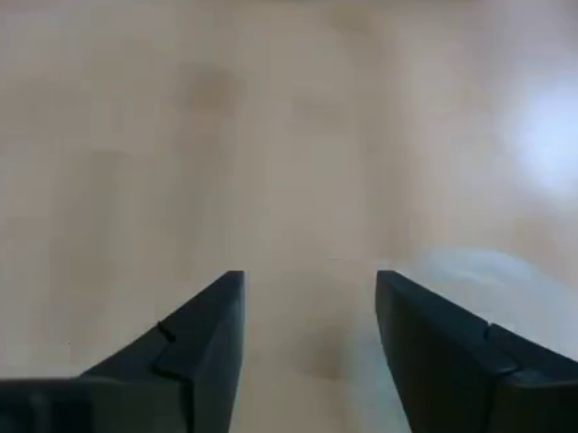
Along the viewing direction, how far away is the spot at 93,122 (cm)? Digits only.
22.0
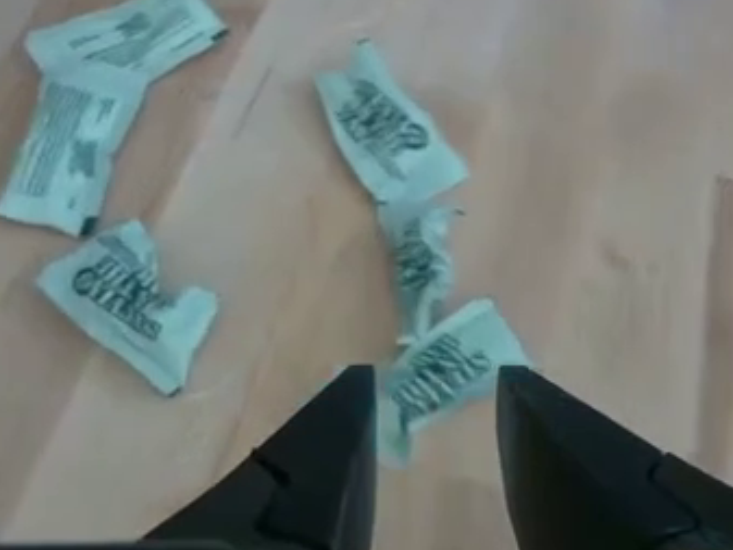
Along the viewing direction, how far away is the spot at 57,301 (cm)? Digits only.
19.8
